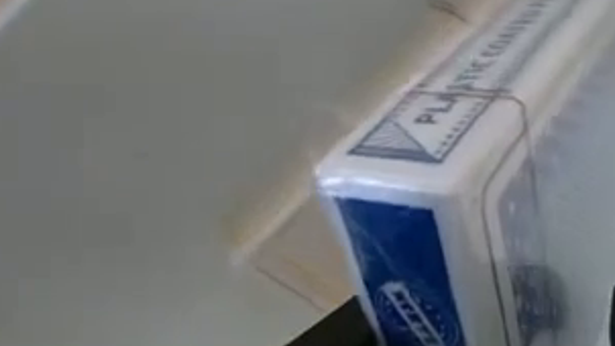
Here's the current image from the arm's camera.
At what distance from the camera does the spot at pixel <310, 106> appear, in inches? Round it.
about 6 inches
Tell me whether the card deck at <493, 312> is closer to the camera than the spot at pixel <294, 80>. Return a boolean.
true
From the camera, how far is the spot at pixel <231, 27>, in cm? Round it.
about 14 centimetres
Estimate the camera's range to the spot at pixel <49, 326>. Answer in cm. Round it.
about 16 centimetres
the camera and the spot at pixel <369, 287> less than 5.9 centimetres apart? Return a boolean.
false
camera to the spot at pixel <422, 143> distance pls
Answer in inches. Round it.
about 3 inches
